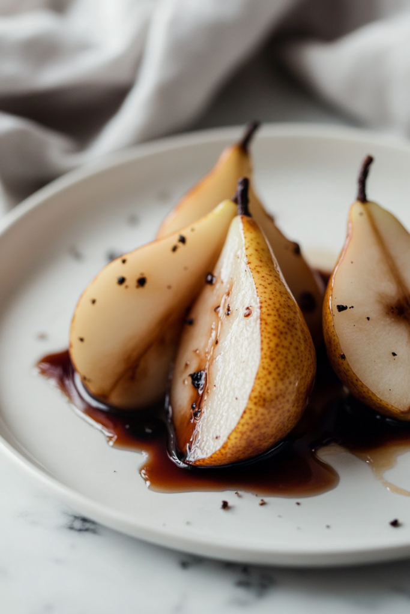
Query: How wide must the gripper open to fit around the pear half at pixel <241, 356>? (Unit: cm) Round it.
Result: About 5 centimetres
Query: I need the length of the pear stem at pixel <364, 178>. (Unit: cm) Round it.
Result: About 2 centimetres
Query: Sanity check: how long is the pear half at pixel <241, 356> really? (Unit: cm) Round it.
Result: About 10 centimetres
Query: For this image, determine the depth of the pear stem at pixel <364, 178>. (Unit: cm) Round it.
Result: About 36 centimetres
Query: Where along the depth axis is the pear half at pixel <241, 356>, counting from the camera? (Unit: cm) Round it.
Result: About 32 centimetres
